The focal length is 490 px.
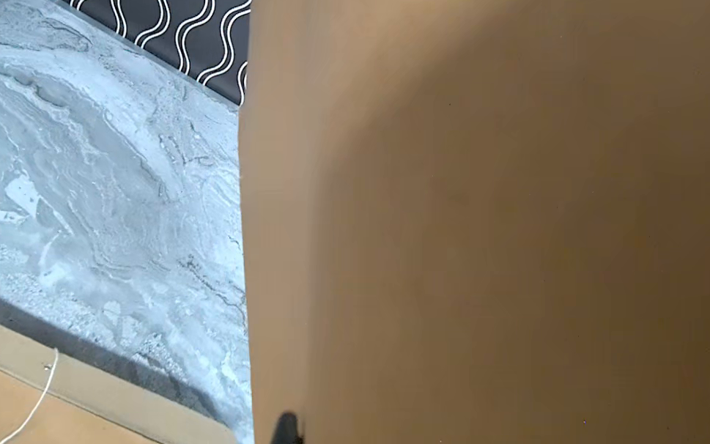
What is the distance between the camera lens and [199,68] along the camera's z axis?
559mm

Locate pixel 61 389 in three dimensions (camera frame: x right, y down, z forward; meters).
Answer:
(-0.170, 0.089, 0.280)

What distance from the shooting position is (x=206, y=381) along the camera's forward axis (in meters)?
0.353

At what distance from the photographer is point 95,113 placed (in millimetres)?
429

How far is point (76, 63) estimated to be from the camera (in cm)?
44.9

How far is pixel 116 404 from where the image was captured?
0.935ft

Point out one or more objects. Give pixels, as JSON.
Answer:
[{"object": "brown sheet", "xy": [616, 187]}]

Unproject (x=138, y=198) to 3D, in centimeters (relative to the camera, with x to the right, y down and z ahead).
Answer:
(-18.7, -2.0, 40.4)

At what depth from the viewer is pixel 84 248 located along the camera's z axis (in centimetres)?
35.3

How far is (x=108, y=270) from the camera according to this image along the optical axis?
1.162 ft

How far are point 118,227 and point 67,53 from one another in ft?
0.662

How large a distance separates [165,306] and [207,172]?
14.7cm

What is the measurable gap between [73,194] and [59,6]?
245 millimetres

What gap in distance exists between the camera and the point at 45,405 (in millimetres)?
278
